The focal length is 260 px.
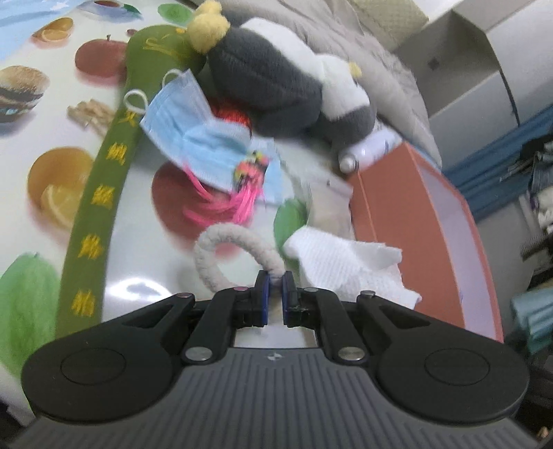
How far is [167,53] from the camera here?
0.708ft

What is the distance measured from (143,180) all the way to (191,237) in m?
0.067

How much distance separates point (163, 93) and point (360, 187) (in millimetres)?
288

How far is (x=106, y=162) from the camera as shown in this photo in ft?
0.518

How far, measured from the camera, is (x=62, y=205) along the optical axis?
0.148m

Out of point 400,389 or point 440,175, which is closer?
point 400,389

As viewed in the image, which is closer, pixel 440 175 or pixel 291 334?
pixel 291 334

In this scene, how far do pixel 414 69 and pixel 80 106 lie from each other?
233.8 cm

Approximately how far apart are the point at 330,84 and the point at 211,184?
8.52 inches

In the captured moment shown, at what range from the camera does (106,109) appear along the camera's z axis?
20.4cm

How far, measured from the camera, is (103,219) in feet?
0.478

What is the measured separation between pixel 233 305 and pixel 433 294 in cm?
24.4

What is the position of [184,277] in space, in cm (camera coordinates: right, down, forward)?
(-7.3, 4.9, 19.3)

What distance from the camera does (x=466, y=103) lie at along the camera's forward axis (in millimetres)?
1439

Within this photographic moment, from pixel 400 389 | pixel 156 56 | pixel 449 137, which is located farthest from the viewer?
pixel 449 137

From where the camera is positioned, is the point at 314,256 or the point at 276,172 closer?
the point at 314,256

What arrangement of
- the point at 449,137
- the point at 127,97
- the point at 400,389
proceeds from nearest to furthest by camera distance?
1. the point at 400,389
2. the point at 127,97
3. the point at 449,137

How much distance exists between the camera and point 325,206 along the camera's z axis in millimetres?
295

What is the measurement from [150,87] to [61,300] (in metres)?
0.194

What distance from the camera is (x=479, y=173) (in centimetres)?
184.9

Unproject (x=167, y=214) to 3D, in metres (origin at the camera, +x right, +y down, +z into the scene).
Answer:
(-0.092, -0.002, 0.207)

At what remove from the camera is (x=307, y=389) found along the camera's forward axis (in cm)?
4.8

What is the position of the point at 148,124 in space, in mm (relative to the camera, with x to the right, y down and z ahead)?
(-104, -75, 183)
